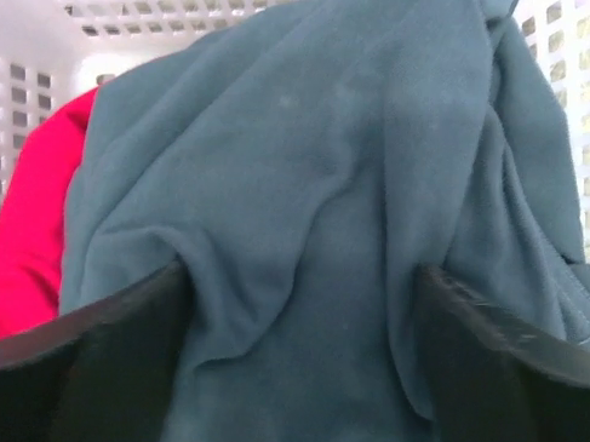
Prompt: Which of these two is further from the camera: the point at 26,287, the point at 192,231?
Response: the point at 26,287

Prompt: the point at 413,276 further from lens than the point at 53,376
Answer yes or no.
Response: yes

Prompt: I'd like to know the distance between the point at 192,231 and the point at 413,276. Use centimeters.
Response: 6.5 cm

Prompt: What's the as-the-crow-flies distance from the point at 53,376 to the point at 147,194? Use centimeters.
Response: 7.4 cm

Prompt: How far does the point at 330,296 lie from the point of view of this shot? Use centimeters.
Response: 14.0 cm

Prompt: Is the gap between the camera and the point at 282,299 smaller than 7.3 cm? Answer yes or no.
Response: no

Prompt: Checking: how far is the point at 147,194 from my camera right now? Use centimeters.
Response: 14.3 cm

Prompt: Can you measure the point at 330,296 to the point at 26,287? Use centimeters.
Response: 11.7 cm

